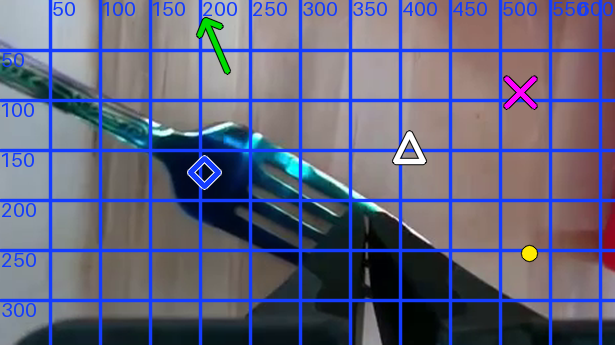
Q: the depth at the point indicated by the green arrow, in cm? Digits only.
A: 10.6
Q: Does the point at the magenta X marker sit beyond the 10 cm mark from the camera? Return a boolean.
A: true
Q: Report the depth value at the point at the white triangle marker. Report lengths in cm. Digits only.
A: 12.0
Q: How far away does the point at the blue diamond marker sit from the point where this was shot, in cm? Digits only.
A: 10.7
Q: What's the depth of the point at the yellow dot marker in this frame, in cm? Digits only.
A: 13.0
